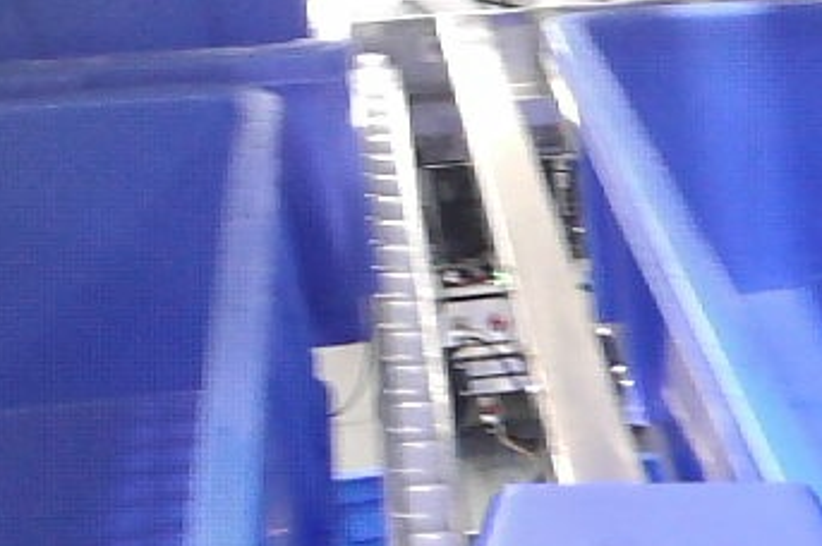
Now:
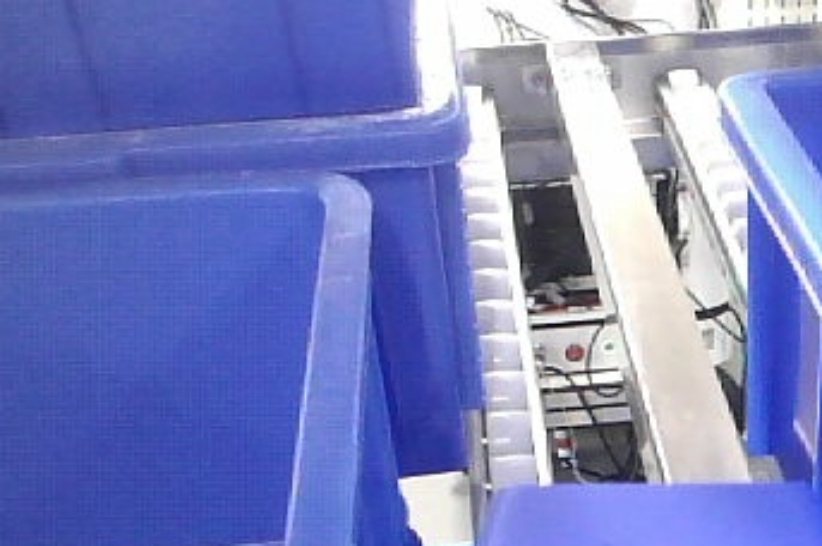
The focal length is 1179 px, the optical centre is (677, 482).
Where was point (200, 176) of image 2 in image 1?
[139, 89]
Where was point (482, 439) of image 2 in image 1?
[378, 325]
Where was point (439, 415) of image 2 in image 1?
[341, 295]
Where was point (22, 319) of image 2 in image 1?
[3, 204]
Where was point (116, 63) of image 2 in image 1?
[57, 31]
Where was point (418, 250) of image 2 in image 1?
[314, 154]
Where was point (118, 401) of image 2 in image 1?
[78, 272]
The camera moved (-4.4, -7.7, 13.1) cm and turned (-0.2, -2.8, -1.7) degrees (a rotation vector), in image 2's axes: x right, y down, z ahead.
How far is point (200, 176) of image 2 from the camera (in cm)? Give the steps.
In image 1: (139, 89)
Lens distortion: small
Without the rotation = (139, 89) rotated by (0.2, 2.8, 1.7) degrees = (218, 78)
Parallax in y = 78 − 176 = -98 px
Pixels from centre = 78 − 482 = -404 px
Depth = (focal length × move down − pixels from centre × move ahead) / parallax = (1179 × (-7.7) − (-404) × 13.1) / (-98) = (-9078.3 − (-5292.4)) / (-98) = -3785.9 / (-98) = 38.6 cm
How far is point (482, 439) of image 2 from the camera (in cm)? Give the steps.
In image 1: (378, 325)
Lens distortion: small
Without the rotation = (378, 325) rotated by (0.2, 2.8, 1.7) degrees = (443, 315)
Parallax in y = 315 − 439 = -124 px
Pixels from centre = 315 − 482 = -167 px
Depth = (focal length × move down − pixels from centre × move ahead) / parallax = (1179 × (-7.7) − (-167) × 13.1) / (-124) = (-9078.3 − (-2187.7)) / (-124) = -6890.6 / (-124) = 55.6 cm
